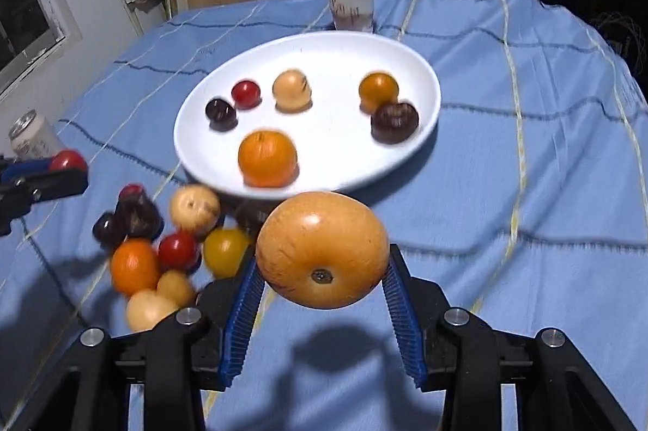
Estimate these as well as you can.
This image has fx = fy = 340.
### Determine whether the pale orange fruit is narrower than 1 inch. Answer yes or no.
No

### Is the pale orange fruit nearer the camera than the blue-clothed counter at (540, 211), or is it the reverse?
The pale orange fruit

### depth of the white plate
12 inches

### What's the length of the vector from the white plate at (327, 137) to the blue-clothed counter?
8 inches

